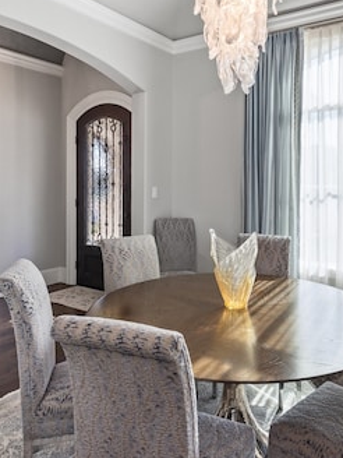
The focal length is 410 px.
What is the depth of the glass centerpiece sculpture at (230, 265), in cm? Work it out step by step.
Edge pixels: (210, 229), (244, 309)
Real size ≈ 41.9 cm
Size in the image = √((244 - 210)² + (309 - 229)²) = 87 px
Distance from the camera = focal length · real size / size in the image = 410 · 41.9 / 87 = 197.5 cm
